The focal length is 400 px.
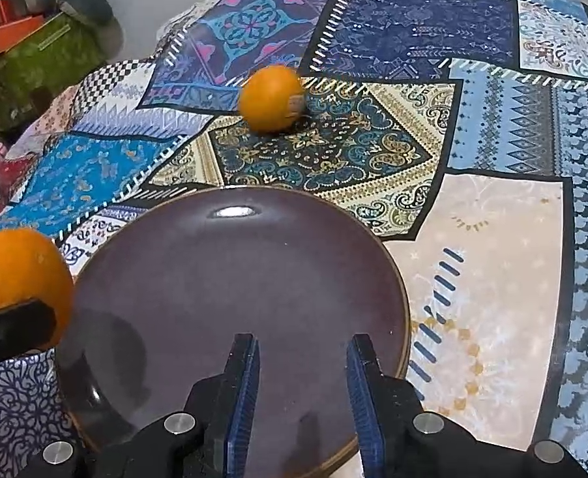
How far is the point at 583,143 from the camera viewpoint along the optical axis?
242mm

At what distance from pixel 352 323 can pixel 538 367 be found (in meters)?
0.10

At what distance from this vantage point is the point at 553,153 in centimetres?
24.8

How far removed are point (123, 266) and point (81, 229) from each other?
8.1 cm

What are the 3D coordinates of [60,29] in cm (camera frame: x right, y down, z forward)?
(-89.2, -81.1, 120.7)

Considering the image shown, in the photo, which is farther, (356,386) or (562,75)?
(562,75)

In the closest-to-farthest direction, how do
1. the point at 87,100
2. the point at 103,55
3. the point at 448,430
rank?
the point at 448,430 → the point at 87,100 → the point at 103,55

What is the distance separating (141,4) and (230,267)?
1483 millimetres

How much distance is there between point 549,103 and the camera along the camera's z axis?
280 mm

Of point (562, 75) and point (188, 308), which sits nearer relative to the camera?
point (188, 308)

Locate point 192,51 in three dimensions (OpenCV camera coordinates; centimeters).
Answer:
(-12.7, -23.5, 45.5)

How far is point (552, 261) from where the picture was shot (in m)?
0.18

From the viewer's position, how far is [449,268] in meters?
0.21

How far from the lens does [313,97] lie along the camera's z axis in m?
0.36

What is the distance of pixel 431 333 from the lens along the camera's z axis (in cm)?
19.0

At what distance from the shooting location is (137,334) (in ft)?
0.70

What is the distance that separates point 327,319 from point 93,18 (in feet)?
5.21

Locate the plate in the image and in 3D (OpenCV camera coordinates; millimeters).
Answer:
(233, 301), at (-34, 35, 223)

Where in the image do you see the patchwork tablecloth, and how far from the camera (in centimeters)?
(539, 210), 21.7 centimeters
